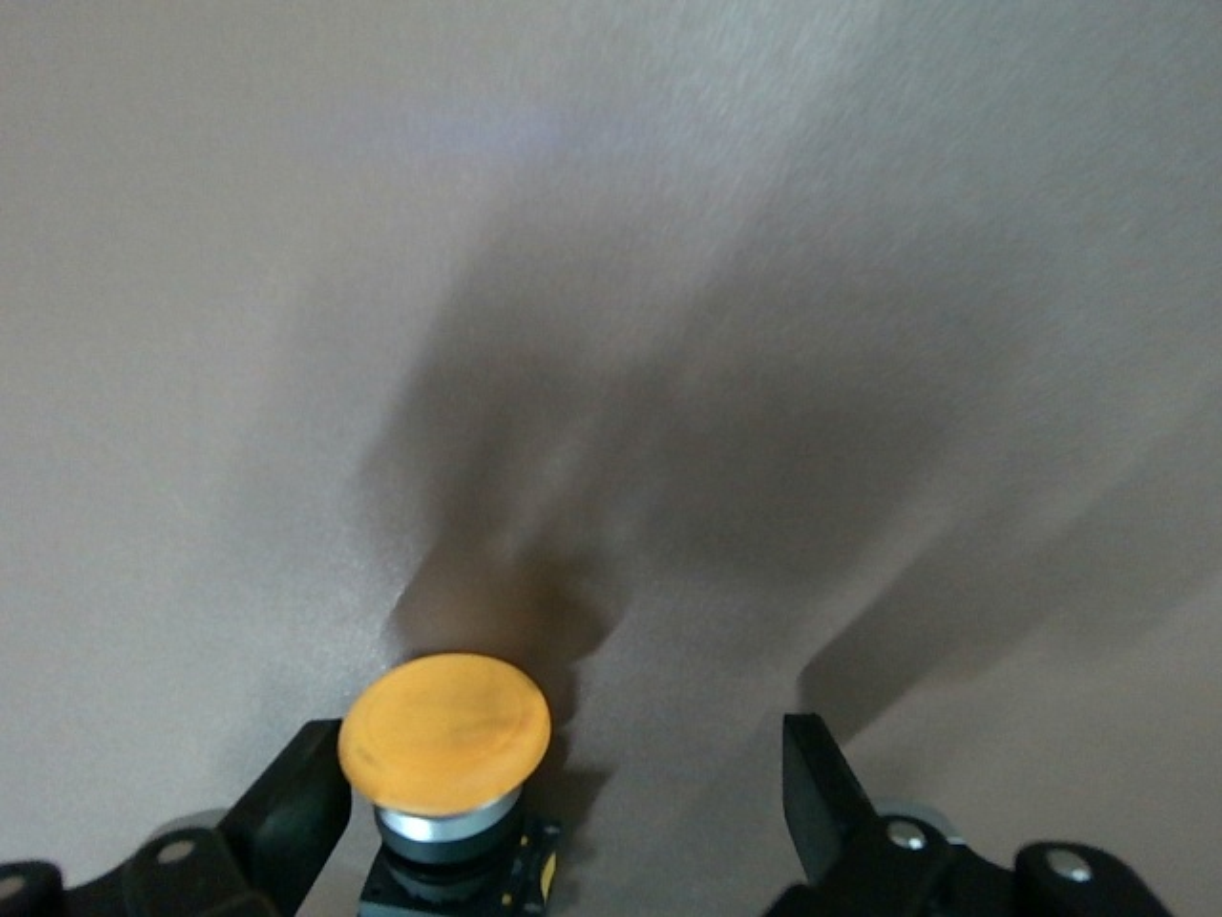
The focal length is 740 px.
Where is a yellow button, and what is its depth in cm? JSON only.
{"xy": [451, 726], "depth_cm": 13.3}
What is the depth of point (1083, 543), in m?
0.132
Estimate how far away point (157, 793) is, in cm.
18.2
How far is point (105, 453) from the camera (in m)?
0.151
